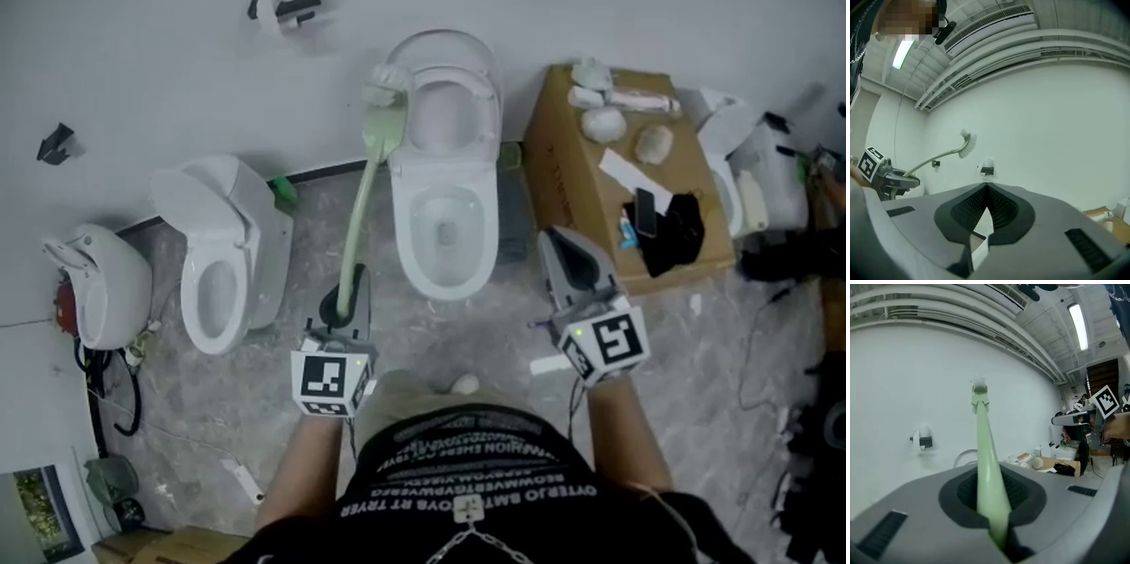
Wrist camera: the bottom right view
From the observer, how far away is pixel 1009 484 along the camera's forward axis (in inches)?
3.03

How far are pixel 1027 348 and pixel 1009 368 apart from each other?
0.565 m

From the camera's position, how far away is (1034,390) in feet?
5.792

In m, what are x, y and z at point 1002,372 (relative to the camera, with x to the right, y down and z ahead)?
(0.188, -0.789, 1.234)

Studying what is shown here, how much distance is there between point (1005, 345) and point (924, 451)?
2.023m

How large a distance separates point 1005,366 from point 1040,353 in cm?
97.7

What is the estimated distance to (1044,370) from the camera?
1.993 m

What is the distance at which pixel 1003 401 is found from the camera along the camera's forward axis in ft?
3.908

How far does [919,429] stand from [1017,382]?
1539 mm

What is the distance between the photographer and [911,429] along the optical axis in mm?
596

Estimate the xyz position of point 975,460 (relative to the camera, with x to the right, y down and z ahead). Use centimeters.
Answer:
(-12.0, 31.0, 71.4)

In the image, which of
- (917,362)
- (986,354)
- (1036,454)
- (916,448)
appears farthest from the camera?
(1036,454)

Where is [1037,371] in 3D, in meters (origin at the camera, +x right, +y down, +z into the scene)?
(1.312, -1.437, 2.052)

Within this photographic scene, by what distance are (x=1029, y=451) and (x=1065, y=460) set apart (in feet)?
2.147

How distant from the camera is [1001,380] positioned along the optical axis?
1.209 m

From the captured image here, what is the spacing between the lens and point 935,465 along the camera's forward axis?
68.4 centimetres

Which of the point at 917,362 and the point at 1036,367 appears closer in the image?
the point at 917,362

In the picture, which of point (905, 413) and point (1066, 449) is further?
point (1066, 449)

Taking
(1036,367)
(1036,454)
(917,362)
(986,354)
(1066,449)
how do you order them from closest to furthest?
(917,362) → (986,354) → (1036,454) → (1066,449) → (1036,367)

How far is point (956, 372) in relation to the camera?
84.7 cm

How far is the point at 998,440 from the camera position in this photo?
108.2cm

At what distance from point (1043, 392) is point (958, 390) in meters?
2.203

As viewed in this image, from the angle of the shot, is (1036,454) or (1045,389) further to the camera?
(1045,389)
